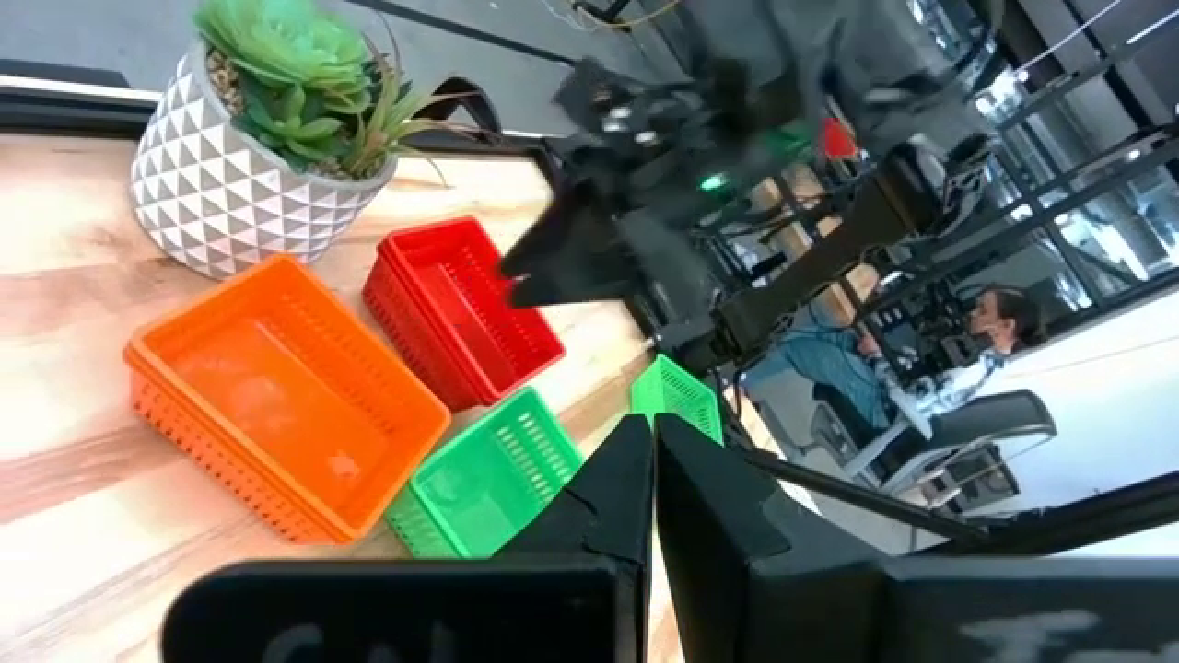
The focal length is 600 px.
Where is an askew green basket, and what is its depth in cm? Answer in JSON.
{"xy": [492, 477], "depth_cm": 50.4}
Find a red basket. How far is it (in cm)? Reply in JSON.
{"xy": [439, 264], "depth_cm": 56.4}
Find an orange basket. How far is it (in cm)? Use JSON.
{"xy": [277, 389], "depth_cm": 39.6}
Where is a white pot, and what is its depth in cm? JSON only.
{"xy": [231, 210], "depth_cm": 35.9}
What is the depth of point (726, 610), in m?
0.065
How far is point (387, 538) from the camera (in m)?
0.410
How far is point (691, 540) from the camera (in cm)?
7.7
